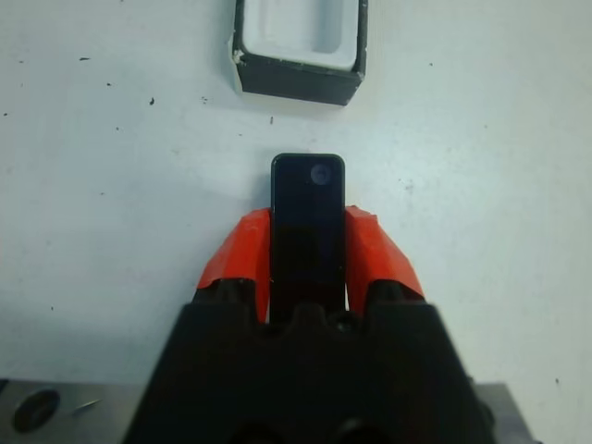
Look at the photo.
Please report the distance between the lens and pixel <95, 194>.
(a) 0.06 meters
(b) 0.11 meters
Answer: b
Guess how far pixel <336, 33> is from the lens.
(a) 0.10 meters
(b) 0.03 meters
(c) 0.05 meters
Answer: a
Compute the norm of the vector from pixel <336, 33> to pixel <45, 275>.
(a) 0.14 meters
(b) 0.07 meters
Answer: a
